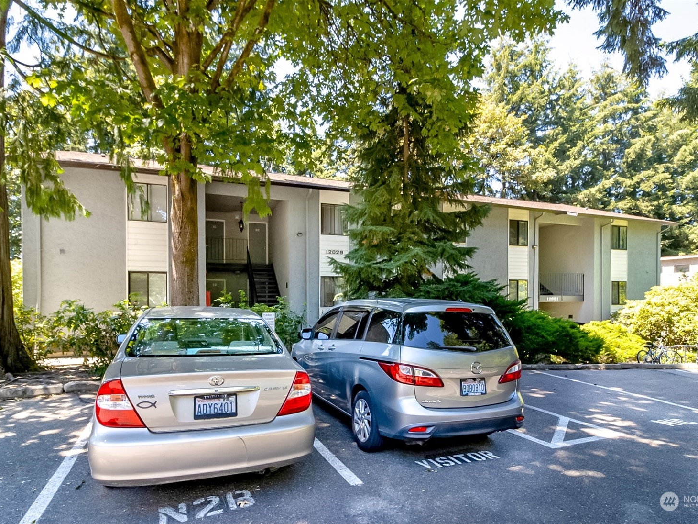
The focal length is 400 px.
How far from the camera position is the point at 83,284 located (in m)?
12.8

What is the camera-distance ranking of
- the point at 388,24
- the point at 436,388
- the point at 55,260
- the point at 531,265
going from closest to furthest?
the point at 436,388, the point at 388,24, the point at 55,260, the point at 531,265

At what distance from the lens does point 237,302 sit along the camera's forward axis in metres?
17.1

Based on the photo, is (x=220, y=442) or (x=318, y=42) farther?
(x=318, y=42)

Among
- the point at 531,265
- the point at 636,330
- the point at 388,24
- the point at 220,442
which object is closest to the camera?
the point at 220,442

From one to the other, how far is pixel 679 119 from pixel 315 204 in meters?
11.5

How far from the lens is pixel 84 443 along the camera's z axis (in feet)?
14.8

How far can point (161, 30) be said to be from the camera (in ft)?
27.1

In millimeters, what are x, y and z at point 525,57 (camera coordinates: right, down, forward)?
(15138, -17542, 35236)

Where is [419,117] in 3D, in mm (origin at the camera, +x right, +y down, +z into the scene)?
(1393, -2860, 8077)

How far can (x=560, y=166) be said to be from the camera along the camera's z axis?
3375cm

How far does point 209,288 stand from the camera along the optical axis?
17.3 m

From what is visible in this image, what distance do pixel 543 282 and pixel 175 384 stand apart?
83.9ft

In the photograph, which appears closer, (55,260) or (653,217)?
(55,260)

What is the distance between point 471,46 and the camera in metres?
6.44

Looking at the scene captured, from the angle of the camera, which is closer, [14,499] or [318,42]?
[14,499]

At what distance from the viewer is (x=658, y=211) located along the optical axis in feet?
115

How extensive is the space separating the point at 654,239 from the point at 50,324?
2996cm

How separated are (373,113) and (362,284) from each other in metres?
3.97

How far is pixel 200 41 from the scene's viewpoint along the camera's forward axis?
7397mm

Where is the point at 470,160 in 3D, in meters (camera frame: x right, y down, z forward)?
(2.64, -2.22, 8.89)

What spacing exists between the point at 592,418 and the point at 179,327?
5.89m

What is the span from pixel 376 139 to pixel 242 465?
8.84 metres
